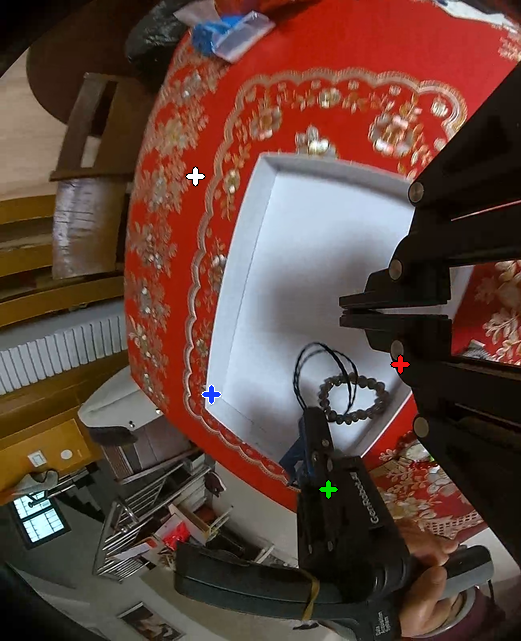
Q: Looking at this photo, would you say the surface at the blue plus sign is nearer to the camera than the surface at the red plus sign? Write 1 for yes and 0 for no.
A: 0
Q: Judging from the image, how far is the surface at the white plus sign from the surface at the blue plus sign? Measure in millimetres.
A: My estimate is 311 mm.
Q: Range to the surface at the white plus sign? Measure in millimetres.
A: Maybe 295 mm.
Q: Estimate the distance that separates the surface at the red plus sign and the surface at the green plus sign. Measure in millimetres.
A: I'd say 80 mm.
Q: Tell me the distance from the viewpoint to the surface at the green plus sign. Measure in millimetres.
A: Roughly 104 mm.
